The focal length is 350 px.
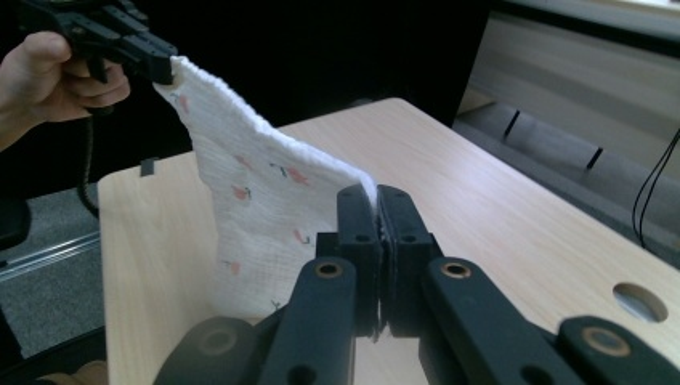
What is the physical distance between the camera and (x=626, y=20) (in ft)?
3.527

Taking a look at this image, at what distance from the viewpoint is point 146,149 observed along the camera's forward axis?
1.188 m

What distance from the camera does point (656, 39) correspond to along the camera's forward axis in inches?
40.67

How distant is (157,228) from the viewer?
0.465 metres

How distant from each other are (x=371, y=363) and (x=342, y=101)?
115.1 cm

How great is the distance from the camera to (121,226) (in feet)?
1.540

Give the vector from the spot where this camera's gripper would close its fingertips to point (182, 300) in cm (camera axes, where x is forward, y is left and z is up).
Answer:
(26.8, 18.1, -11.3)

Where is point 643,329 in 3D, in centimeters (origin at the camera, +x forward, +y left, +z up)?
(35.4, -31.1, -14.1)

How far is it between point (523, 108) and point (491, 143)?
30.4cm

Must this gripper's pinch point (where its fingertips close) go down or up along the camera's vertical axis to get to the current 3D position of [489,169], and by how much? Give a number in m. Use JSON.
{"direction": "up", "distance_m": 0.043}

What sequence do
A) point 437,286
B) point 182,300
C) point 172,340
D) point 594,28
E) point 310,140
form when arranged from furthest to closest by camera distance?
1. point 594,28
2. point 310,140
3. point 182,300
4. point 172,340
5. point 437,286

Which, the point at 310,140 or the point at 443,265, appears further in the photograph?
the point at 310,140

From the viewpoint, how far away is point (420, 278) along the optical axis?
7.5 cm

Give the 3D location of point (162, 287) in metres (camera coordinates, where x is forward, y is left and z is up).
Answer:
(0.393, 0.200, -0.109)

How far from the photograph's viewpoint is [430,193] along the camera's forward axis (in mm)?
519

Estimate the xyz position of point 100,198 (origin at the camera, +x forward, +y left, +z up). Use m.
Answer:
(0.514, 0.355, -0.009)

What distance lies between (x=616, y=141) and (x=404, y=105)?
3.507 ft

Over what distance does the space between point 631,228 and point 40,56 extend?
1769mm

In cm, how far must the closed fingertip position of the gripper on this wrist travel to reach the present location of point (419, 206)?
40.0

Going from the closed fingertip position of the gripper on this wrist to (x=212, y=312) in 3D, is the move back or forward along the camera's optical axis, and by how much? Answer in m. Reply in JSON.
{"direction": "forward", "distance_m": 0.257}

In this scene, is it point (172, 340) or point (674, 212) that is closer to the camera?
point (172, 340)

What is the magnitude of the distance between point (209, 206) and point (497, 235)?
0.398m

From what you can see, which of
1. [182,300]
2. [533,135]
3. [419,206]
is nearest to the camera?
[182,300]

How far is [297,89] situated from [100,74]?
999 mm

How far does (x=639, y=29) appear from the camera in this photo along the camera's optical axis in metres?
1.057

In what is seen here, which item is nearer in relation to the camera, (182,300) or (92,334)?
(182,300)

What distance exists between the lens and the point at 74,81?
0.989 feet
